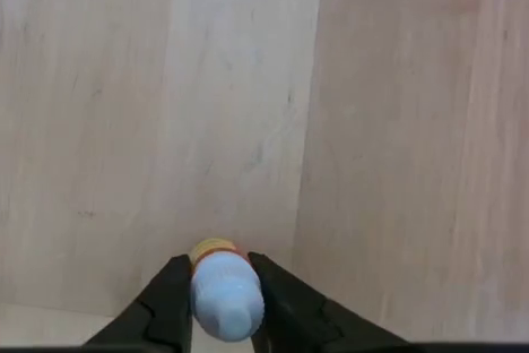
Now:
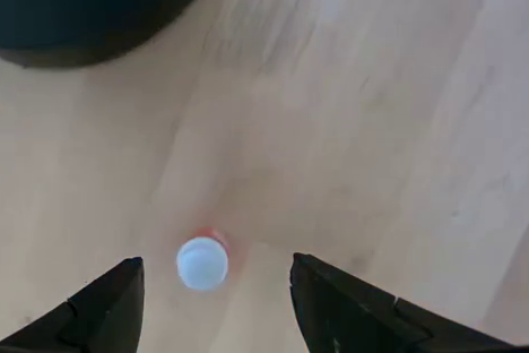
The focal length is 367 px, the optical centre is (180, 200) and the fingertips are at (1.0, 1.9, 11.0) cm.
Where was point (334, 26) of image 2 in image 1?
[25, 19]
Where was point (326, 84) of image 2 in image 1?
[33, 91]
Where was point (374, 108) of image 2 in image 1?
[94, 105]
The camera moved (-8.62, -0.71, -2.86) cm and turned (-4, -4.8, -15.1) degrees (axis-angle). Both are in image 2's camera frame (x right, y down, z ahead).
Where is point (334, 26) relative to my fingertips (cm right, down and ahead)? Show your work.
Match in image 1: (25, 19)
Lens distortion: small
Corrected for the turn = (25, 19) rotated by (4, 4.8, 15.1) degrees = (110, -40)
Parallax in x = 110 - 334 = -224 px
Pixels from centre = 110 - 180 = -70 px
Depth = (focal length * move right - pixels from centre * move ahead) / parallax = (367 * (-8.62) - (-70) * (-2.86)) / (-224) = (-3163.54 - 200.2) / (-224) = -3363.74 / (-224) = 15.0 cm
Right of the camera = (x - centre x) * depth / focal length = (334 - 180) * 15.0 / 367 = 6.3 cm
Down from the camera = (y - centre y) * depth / focal length = (26 - 200) * 15.0 / 367 = -7.1 cm
Offset = (right, down, depth) - fingertips = (6.3, -7.1, 15.0) - (1.0, 1.9, 11.0) = (5.3, -9.0, 4.0) cm
Between the fingers? no
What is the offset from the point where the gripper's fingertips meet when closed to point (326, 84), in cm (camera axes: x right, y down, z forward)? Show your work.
Match in image 1: (33, 91)
Lens distortion: small
Corrected for the turn = (33, 91) rotated by (4, 4.8, 15.1) degrees = (100, 35)
Parallax in x = 100 - 326 = -226 px
Pixels from centre = 100 - 180 = -80 px
Depth = (focal length * move right - pixels from centre * move ahead) / parallax = (367 * (-8.62) - (-80) * (-2.86)) / (-226) = (-3163.54 - 228.8) / (-226) = -3392.34 / (-226) = 15.0 cm
Right of the camera = (x - centre x) * depth / focal length = (326 - 180) * 15.0 / 367 = 6.0 cm
Down from the camera = (y - centre y) * depth / focal length = (84 - 200) * 15.0 / 367 = -4.7 cm
Offset = (right, down, depth) - fingertips = (6.0, -4.7, 15.0) - (1.0, 1.9, 11.0) = (5.0, -6.6, 4.0) cm
Between the fingers? no
